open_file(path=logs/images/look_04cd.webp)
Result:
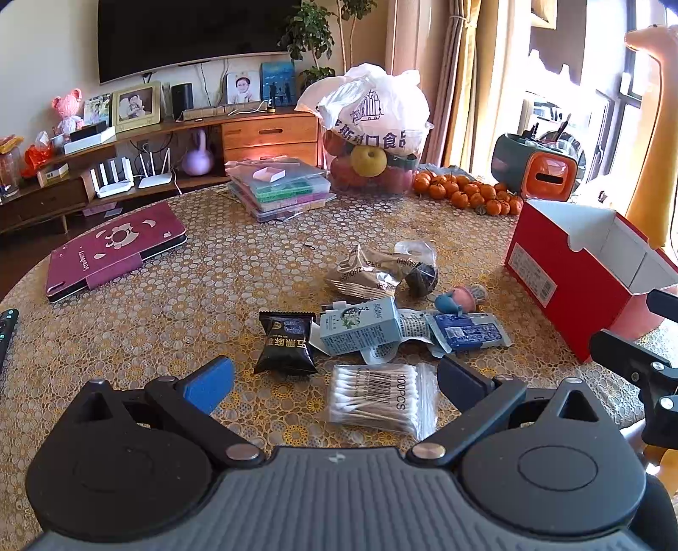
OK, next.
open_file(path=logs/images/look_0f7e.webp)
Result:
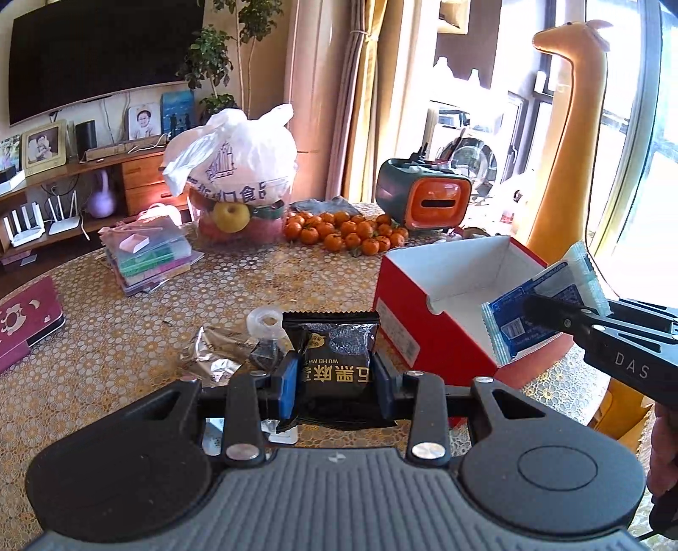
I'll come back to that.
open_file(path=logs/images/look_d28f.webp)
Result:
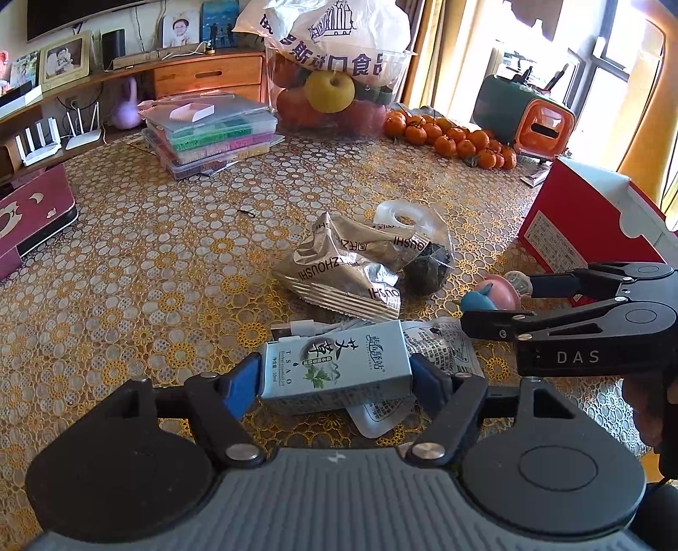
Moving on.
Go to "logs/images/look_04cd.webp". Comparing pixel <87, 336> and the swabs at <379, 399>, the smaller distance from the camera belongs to the swabs at <379, 399>.
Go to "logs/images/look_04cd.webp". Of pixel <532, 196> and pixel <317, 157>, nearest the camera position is pixel <532, 196>.
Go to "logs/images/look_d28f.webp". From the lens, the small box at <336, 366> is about 5.3 inches away.
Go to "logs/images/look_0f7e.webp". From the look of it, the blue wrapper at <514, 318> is 7.6 inches from the camera.
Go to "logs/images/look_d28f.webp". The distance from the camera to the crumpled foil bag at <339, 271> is 7.3 inches.
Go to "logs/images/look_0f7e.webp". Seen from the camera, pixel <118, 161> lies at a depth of 47.0 inches.
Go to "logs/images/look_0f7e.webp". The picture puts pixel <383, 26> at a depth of 48.3 inches.
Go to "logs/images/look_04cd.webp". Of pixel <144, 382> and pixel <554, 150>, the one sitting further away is pixel <554, 150>.
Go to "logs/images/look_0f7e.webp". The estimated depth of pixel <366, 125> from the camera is 58.5 inches.
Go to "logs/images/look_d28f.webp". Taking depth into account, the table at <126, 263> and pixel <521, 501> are 11.0 inches apart.
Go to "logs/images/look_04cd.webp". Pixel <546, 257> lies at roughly 13.4 inches from the camera.
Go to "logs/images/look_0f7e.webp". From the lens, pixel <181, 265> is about 19.4 inches away.
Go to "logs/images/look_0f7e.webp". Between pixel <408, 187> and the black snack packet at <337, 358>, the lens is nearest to the black snack packet at <337, 358>.
